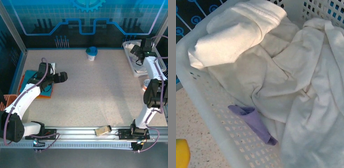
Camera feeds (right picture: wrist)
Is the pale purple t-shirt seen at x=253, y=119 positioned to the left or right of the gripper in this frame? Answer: Confirmed: left.
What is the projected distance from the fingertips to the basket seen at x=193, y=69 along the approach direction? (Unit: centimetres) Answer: About 16.3cm along the axis.
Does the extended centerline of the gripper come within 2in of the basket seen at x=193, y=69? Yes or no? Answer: no
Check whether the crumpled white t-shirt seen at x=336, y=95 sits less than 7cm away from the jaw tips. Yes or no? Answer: no
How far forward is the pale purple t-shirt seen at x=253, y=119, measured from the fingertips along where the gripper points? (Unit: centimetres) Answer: Approximately 12.7cm.
